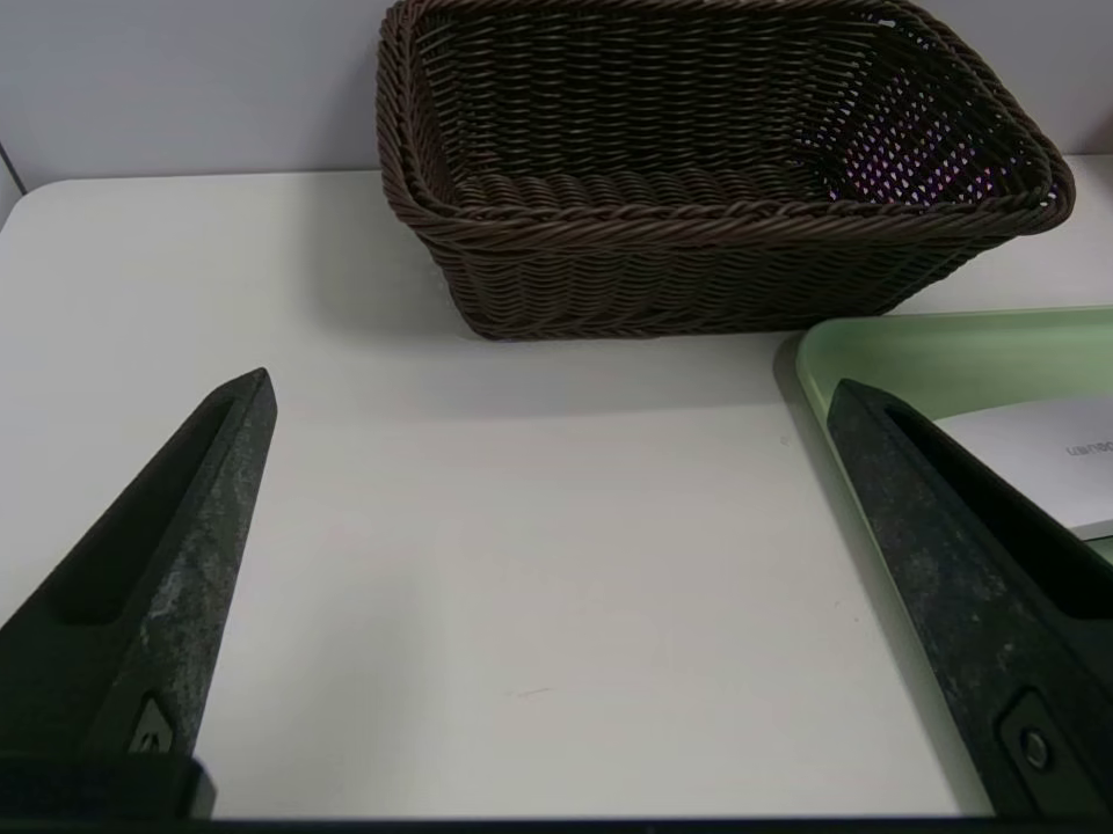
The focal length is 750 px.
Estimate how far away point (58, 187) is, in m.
0.465
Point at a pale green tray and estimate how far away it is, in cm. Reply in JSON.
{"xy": [1003, 346], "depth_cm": 38.7}
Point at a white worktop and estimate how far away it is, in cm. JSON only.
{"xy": [493, 557], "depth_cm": 30.7}
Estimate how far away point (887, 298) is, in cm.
36.9
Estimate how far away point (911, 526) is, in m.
0.098
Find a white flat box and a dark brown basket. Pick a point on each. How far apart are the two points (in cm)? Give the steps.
White flat box: pixel (1095, 458), depth ≈ 30.2 cm
Dark brown basket: pixel (713, 242), depth ≈ 29.8 cm
Offset in the image plane ≈ 18.0 cm
Depth offset = 30.2 - 29.8 = 0.4 cm
Distance = sqrt(offset in the image plane^2 + depth offset^2) = sqrt(18.0^2 + 0.4^2) = 18.0 cm
